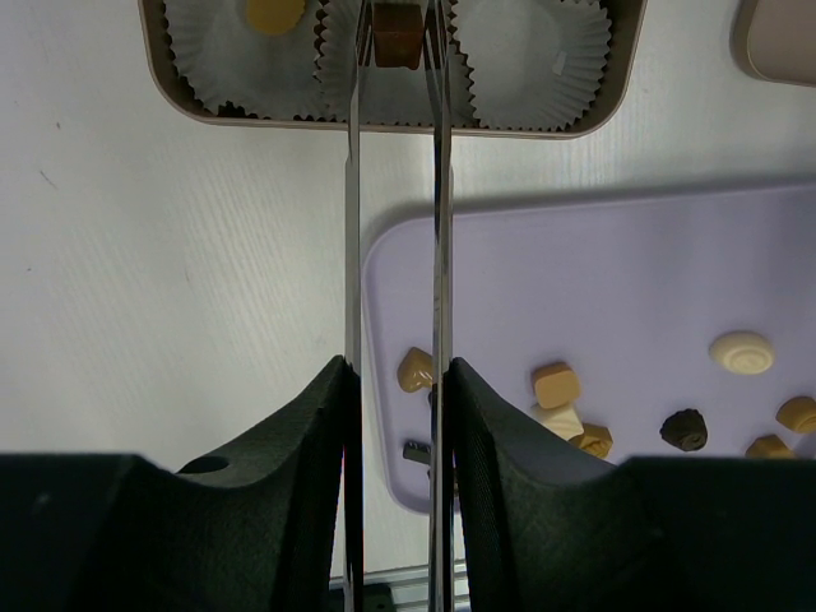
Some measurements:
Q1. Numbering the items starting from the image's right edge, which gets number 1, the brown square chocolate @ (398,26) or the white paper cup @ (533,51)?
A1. the white paper cup

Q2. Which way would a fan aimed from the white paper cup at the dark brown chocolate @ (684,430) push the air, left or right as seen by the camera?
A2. right

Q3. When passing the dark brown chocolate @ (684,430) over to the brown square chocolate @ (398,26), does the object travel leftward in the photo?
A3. yes

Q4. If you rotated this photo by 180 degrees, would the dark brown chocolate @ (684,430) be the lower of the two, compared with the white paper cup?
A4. no

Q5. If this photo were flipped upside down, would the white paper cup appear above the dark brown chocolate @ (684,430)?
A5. no

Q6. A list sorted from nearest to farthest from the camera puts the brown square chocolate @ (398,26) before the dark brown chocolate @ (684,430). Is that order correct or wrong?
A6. correct

